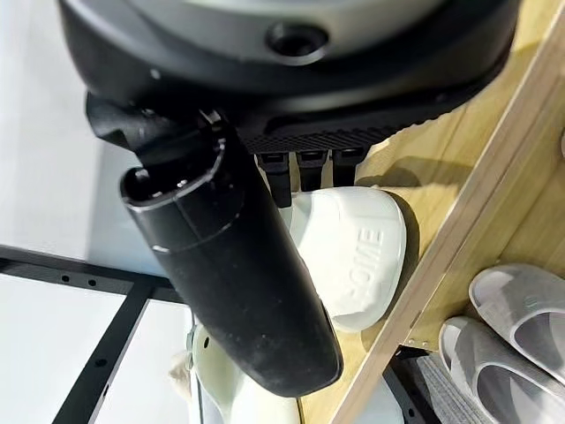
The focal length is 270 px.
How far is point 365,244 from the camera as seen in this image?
0.14 metres

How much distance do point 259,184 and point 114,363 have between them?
0.32 m

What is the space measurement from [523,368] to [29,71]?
2.266ft

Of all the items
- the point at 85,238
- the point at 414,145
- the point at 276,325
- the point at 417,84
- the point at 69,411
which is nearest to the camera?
the point at 417,84

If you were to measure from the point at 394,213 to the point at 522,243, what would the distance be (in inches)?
17.56

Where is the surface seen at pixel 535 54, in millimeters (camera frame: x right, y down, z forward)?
(98, -63, 102)

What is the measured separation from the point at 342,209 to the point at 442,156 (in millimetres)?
56

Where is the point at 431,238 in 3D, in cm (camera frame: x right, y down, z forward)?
(7.6, 1.0, 13.6)

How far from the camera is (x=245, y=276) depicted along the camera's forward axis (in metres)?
0.06

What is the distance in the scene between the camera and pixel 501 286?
416mm

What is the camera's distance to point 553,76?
0.10 m

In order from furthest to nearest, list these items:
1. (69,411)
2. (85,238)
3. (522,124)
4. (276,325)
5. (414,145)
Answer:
(85,238), (69,411), (414,145), (522,124), (276,325)

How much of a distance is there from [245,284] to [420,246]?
11.2cm

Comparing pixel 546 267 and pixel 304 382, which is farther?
pixel 546 267

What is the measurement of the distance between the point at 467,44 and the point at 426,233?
0.365 feet

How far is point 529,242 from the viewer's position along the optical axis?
1.383 ft

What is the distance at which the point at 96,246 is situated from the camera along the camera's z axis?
39.9 centimetres

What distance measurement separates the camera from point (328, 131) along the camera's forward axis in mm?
63

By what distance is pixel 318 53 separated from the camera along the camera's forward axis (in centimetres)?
4.4

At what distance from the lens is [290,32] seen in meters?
0.04

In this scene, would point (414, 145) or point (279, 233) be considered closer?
point (279, 233)

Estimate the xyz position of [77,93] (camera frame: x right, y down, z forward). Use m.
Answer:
(-0.237, -0.145, 0.312)

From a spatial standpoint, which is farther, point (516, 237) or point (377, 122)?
point (516, 237)
